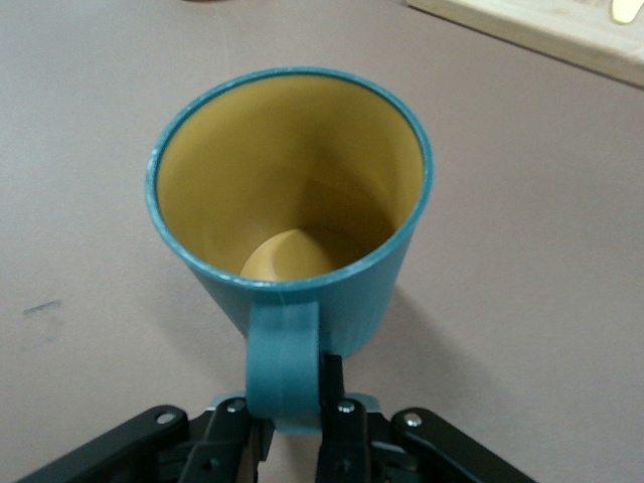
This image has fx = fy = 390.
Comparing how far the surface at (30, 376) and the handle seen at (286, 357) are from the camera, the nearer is the handle seen at (286, 357).
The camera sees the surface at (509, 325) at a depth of 0.182 m.
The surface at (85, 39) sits 0.362 m from the camera.
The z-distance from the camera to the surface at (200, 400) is 0.176 m.
